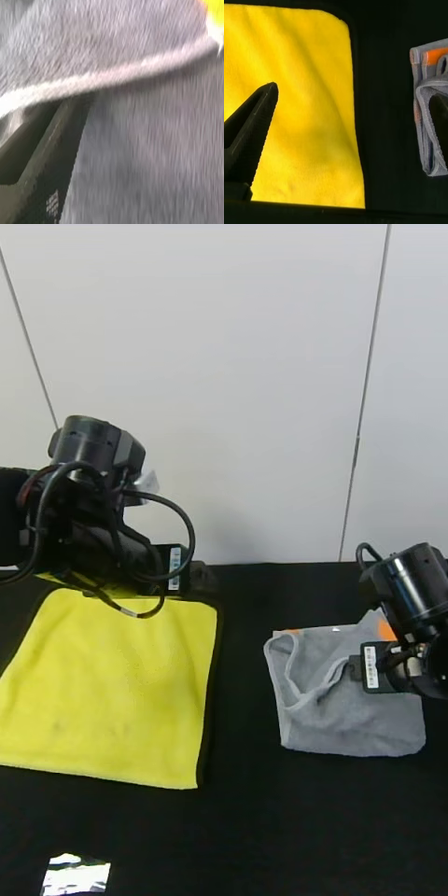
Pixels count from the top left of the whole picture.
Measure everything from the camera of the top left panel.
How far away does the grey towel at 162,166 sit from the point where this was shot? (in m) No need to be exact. approximately 0.13 m
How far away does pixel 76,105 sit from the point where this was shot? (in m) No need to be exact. approximately 0.11 m
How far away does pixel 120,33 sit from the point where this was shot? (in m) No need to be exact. approximately 0.12 m
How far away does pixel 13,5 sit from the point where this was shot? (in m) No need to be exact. approximately 0.14 m
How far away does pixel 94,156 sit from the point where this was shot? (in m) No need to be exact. approximately 0.14 m
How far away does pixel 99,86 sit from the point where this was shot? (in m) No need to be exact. approximately 0.12 m
